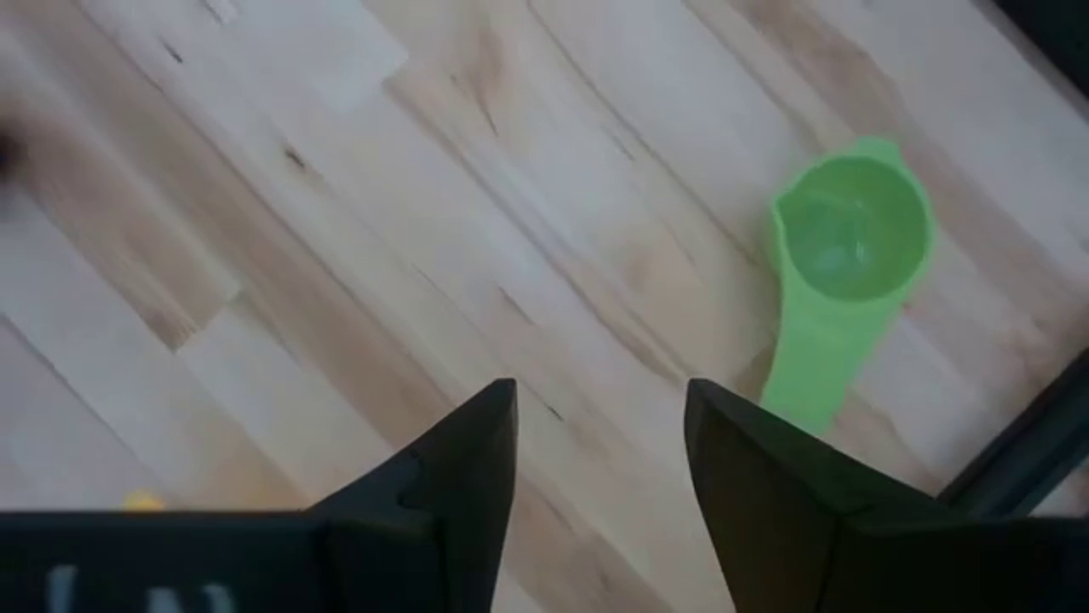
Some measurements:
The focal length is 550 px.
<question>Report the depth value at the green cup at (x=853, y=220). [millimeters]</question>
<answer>Roughly 253 mm from the viewpoint.</answer>
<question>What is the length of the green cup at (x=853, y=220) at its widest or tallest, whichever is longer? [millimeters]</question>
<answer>Somewhere around 101 mm.</answer>
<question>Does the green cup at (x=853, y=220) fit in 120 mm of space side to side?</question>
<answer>yes</answer>
